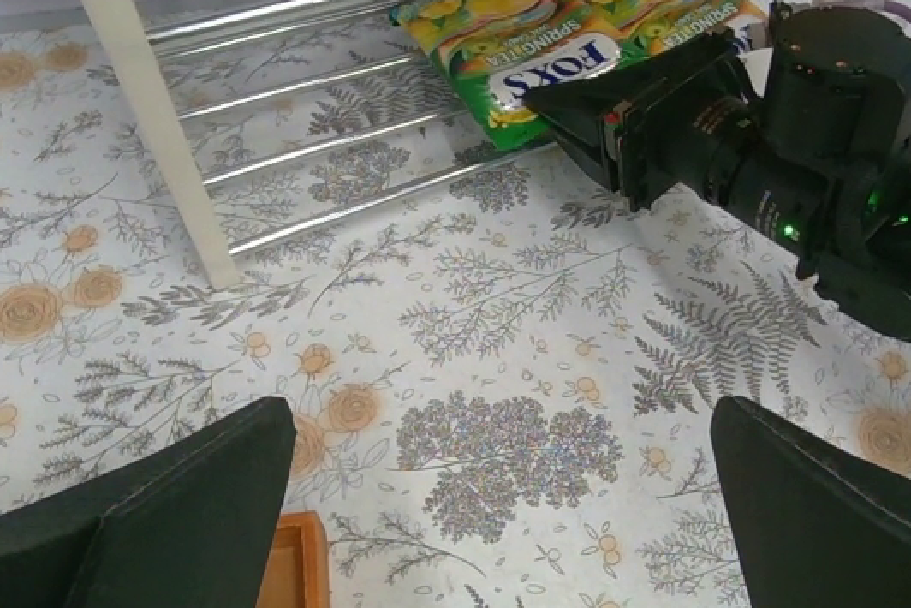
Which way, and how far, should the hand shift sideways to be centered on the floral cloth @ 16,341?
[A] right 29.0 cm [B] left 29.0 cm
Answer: B
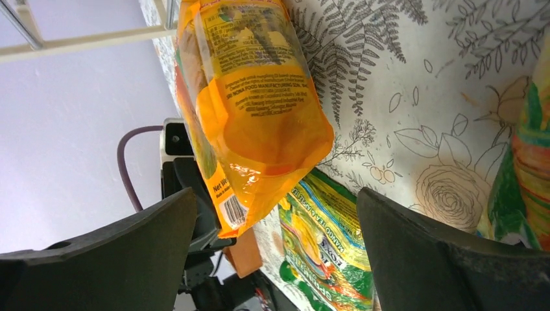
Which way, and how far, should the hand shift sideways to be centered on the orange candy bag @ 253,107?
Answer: left 1.2 cm
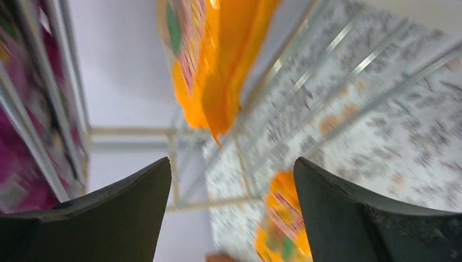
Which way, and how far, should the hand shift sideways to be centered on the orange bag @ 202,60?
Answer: left 1.8 cm
